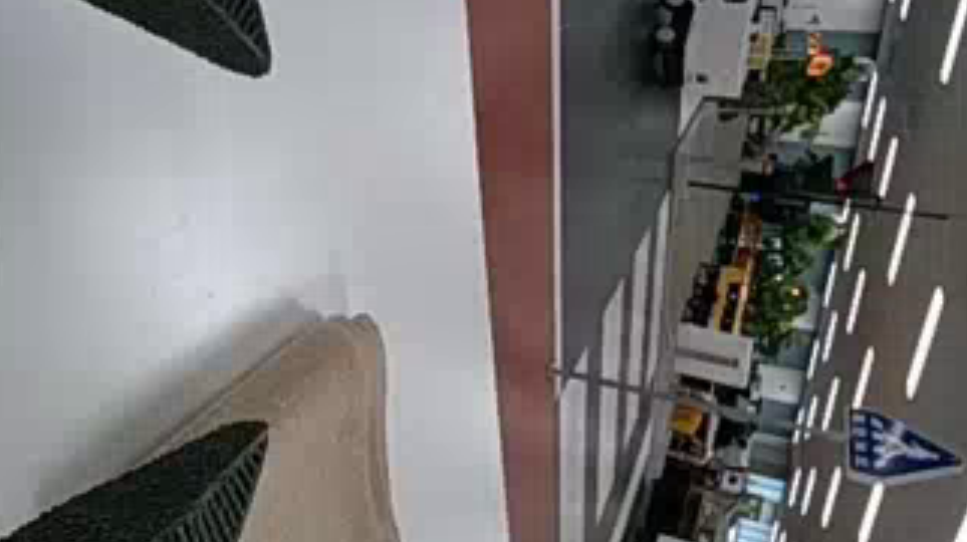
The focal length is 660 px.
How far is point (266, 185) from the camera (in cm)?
32.5
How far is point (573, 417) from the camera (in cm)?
432.9
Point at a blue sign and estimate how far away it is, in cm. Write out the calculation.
Position in the image: (893, 456)
Opposite edges: (848, 447), (941, 447)
Apparent size = 941 - 848 = 93 px
Physical size ~ 41.2 cm
Distance = focal length * physical size / apparent size = 660 * 41.2 / 93 = 292.4 cm
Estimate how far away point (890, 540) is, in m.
5.71
